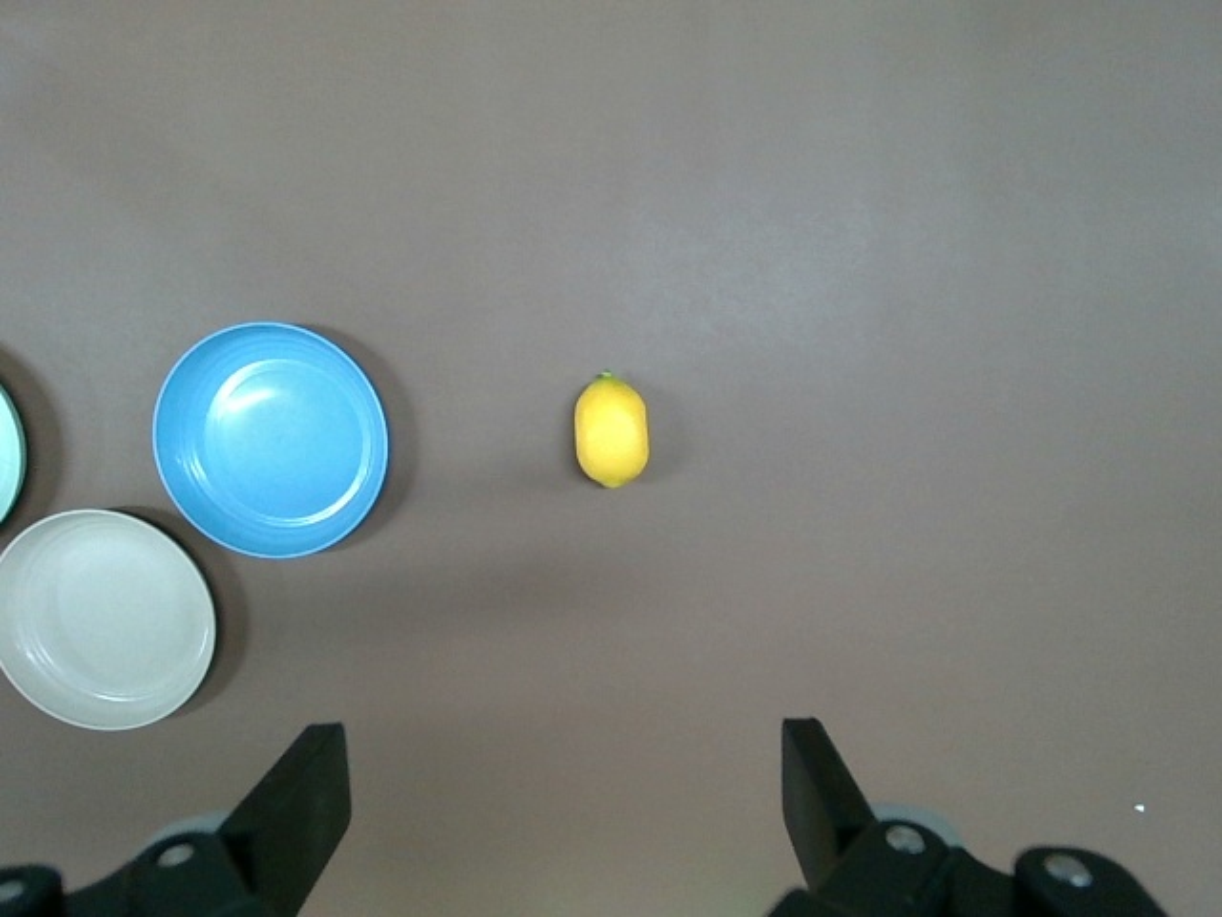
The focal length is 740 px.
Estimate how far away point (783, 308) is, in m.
0.613
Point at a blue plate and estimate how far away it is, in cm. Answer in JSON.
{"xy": [270, 421], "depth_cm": 62.6}
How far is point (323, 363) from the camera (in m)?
0.616
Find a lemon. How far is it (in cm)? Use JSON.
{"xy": [608, 415], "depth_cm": 57.3}
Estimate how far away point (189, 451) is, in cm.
62.3
